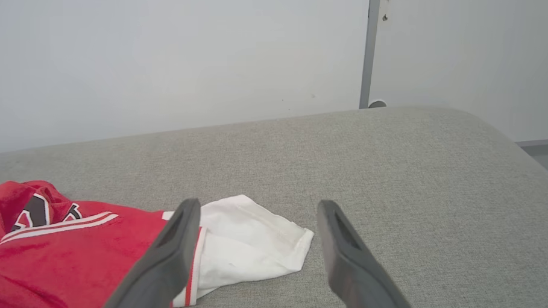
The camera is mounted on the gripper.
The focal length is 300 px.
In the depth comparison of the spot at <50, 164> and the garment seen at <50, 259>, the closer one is the garment seen at <50, 259>.
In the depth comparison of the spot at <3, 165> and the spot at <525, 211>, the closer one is the spot at <525, 211>.
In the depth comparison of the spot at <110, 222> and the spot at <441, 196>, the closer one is the spot at <110, 222>.
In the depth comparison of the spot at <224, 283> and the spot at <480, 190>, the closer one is the spot at <224, 283>.
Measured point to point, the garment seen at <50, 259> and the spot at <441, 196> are 0.353 metres apart.
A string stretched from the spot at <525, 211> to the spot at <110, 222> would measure 0.383 metres.
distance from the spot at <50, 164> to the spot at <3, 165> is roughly 0.097 metres
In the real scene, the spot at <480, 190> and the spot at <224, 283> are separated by 0.269 metres, point to point.
